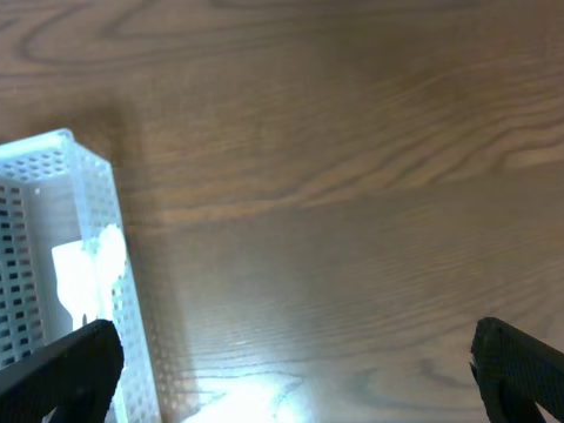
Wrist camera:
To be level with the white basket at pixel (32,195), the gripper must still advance 32 cm.
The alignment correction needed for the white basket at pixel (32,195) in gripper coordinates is 29 cm left and 9 cm down.
